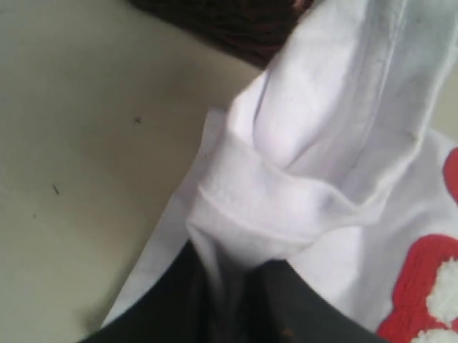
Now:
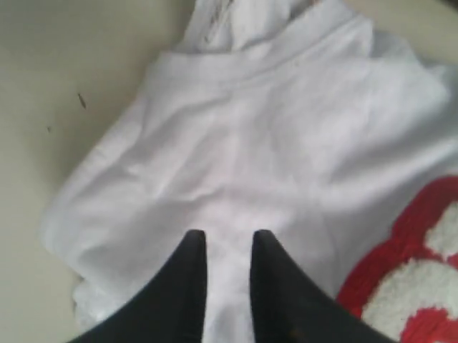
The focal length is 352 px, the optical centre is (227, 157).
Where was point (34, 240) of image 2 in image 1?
[26, 304]
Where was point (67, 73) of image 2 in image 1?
[42, 178]
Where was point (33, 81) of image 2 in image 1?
[19, 188]
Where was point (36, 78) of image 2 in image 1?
[21, 186]
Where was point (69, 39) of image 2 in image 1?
[43, 154]
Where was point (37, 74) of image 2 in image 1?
[21, 183]
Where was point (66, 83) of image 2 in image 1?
[42, 185]
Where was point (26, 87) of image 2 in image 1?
[14, 193]
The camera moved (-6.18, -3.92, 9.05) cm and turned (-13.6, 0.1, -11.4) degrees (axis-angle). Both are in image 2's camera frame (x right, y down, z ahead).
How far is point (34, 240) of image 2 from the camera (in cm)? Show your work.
In image 1: (26, 304)
Lens distortion: small
Corrected for the turn = (26, 304) rotated by (13.6, -0.1, 11.4) degrees = (20, 174)
Shift in y = 174 - 240 = -66 px
Pixels from centre = 174 - 157 = 17 px
Depth = (focal length · move down - pixels from centre · move ahead) / shift = (352 · (-3.92) - 17 · 9.05) / (-66) = (-1379.84 - 153.85) / (-66) = -1533.69 / (-66) = 23.2 cm
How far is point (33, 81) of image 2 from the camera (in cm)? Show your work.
In image 1: (19, 188)
Lens distortion: small
Corrected for the turn = (19, 188) rotated by (13.6, -0.1, 11.4) degrees = (20, 61)
Shift in y = 61 - 81 = -20 px
Pixels from centre = 61 - 157 = -96 px
Depth = (focal length · move down - pixels from centre · move ahead) / shift = (352 · (-3.92) - (-96) · 9.05) / (-20) = (-1379.84 - (-868.8)) / (-20) = -511.04 / (-20) = 25.6 cm
